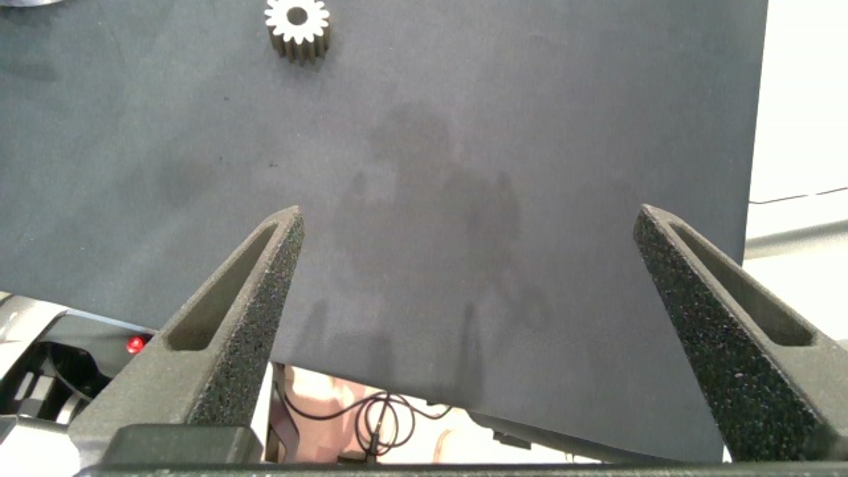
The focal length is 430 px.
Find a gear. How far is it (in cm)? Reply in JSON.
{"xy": [305, 32], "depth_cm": 29.3}
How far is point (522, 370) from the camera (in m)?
0.309
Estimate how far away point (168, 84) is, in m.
0.295
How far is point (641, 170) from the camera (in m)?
0.356
